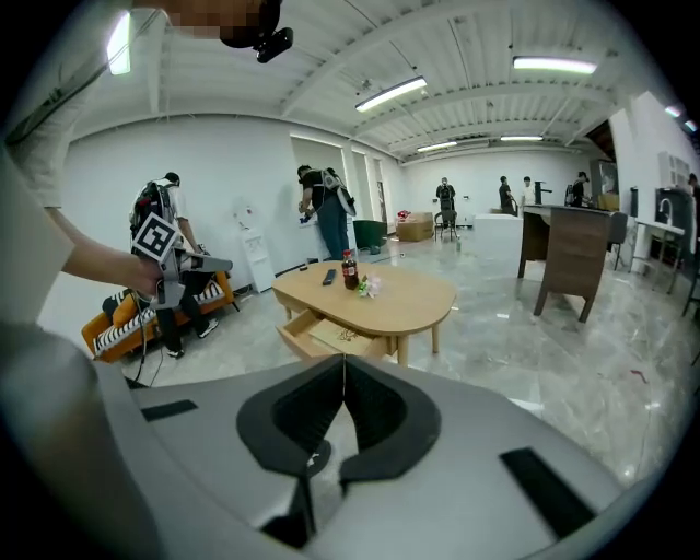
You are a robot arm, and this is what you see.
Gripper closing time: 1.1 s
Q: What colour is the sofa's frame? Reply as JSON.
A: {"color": "orange"}
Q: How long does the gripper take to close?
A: The gripper takes 1.1 s to close.
Q: What's the z-distance of the point at 325,198 from the camera, in m? Just the number.
A: 2.12
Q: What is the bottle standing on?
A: The bottle is standing on the wooden table with rounded corners.
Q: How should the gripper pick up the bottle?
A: Grip it gently around the middle and keep it upright so it doesn't tip or get squeezed.
Q: At what distance from the camera does the point at 473,170 appear, in m? Just the number.
A: 3.75
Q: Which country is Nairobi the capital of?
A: Kenya
